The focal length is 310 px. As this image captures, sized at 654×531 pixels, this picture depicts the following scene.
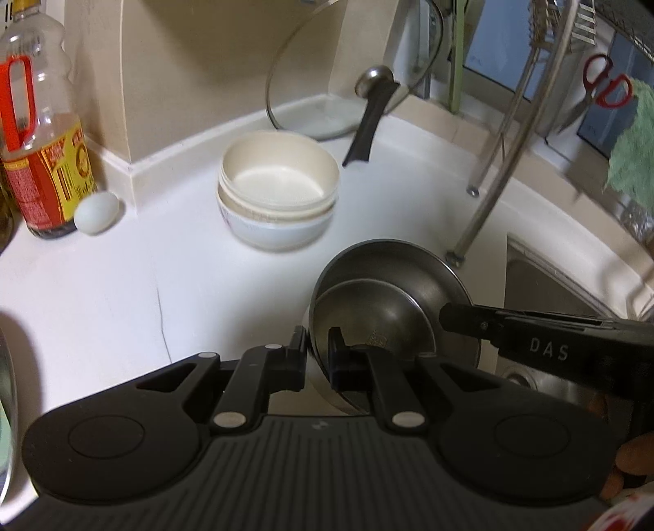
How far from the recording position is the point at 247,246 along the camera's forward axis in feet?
1.050

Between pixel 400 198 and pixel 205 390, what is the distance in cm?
43.1

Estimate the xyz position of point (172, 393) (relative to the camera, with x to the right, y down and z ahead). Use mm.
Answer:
(-37, 34, 66)

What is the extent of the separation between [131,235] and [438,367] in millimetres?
335

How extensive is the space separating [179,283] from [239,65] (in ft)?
1.000

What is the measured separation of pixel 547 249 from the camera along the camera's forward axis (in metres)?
0.480

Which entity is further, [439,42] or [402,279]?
[439,42]

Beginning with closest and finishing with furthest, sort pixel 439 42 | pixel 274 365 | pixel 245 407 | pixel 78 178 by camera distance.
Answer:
pixel 245 407 → pixel 274 365 → pixel 78 178 → pixel 439 42

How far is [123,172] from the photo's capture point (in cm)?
29.1

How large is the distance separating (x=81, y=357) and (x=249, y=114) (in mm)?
406

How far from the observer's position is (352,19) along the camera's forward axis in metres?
0.478

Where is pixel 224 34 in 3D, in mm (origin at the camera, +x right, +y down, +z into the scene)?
(-120, -283, 293)

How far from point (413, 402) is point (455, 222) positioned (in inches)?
17.16

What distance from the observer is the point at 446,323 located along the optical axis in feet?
0.607

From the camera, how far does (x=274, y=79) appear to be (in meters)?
0.437

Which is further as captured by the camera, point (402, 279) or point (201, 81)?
point (201, 81)

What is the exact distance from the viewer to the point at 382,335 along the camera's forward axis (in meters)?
0.205

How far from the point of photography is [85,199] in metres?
0.263

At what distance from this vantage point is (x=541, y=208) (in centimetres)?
50.0

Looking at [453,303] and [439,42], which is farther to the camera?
[439,42]

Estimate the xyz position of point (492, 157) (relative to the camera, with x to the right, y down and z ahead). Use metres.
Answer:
(0.321, -0.189, 0.477)

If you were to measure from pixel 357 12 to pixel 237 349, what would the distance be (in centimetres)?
63.4

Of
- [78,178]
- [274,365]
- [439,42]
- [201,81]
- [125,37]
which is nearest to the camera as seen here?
[274,365]
